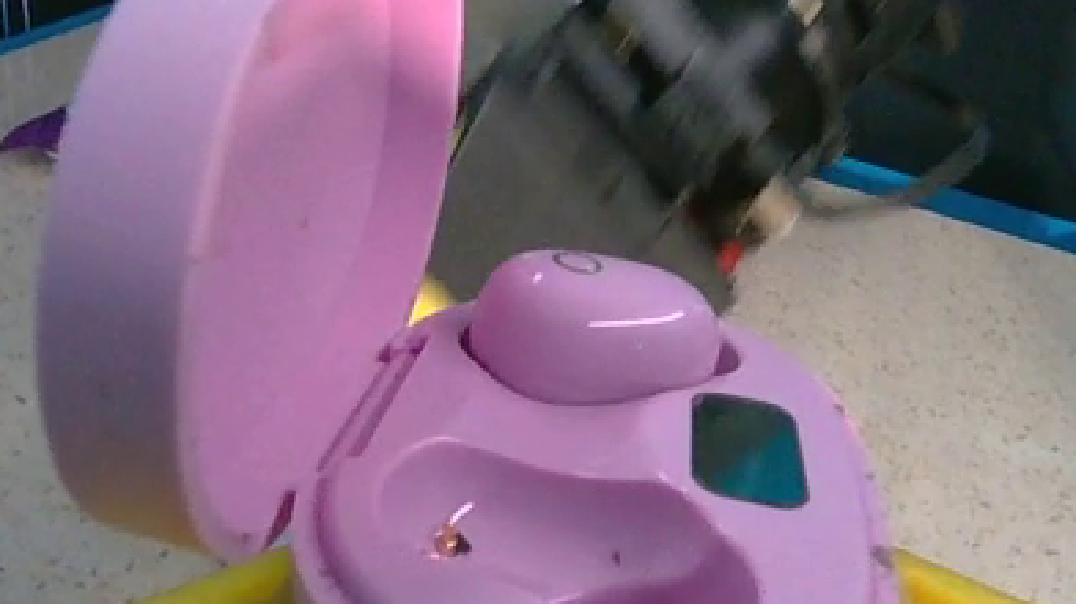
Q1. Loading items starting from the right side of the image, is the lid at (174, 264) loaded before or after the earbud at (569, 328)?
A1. After.

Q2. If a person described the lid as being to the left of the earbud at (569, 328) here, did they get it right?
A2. Yes.

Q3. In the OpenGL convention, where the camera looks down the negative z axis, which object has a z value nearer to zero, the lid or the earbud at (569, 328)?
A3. The lid.

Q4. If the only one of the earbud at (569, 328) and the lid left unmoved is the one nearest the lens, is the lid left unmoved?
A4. Yes.

